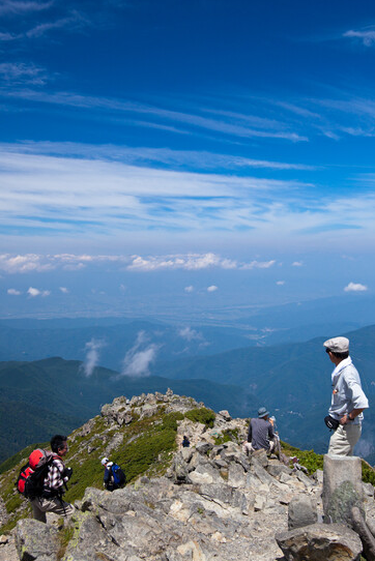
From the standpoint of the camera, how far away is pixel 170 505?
13450 millimetres

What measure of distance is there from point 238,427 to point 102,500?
22.0 metres

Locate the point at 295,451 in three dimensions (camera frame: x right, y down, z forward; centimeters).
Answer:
(731, 1172, 2452)

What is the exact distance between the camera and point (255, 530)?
489 inches

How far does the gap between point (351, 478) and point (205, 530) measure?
5414 millimetres

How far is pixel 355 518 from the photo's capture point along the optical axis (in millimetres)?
8998

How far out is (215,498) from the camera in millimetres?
14554

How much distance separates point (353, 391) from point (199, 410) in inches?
1213

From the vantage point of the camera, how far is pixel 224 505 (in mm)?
14190

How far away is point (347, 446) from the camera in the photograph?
32.2 ft

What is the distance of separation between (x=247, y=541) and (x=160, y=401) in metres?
40.2

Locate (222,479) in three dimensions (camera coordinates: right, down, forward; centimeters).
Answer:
(162, 941, 1694)

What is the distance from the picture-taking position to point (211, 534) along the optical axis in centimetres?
1171

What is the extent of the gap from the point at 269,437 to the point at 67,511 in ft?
36.7

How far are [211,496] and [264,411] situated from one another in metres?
5.55

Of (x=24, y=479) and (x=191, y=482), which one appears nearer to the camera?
(x=24, y=479)

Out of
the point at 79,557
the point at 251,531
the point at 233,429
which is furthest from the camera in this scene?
the point at 233,429

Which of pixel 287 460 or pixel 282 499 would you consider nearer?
pixel 282 499

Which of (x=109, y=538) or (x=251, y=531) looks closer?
(x=109, y=538)

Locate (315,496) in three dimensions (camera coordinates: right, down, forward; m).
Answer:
(5.55, 9.46, 15.67)

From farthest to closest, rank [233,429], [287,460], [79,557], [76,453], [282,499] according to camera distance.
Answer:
[76,453], [233,429], [287,460], [282,499], [79,557]

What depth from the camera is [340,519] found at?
30.3 feet

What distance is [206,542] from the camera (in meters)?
11.1
